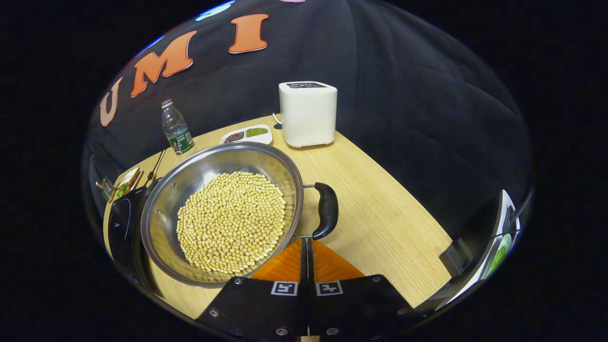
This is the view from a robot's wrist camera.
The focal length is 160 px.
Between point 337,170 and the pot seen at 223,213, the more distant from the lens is point 337,170.
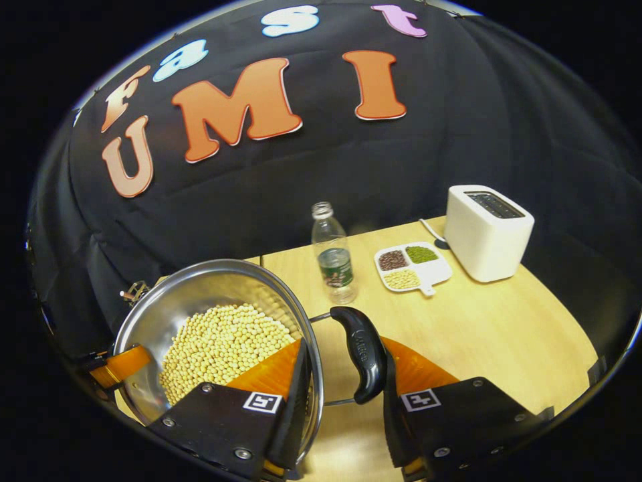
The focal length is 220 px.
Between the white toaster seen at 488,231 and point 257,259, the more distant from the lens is point 257,259.
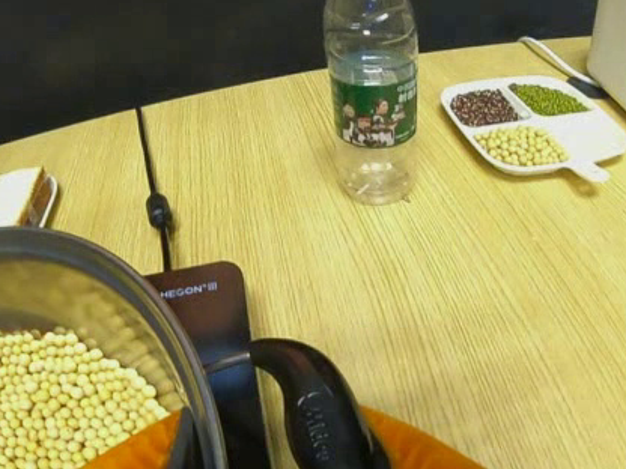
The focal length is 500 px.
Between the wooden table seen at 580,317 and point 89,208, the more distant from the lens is point 89,208.
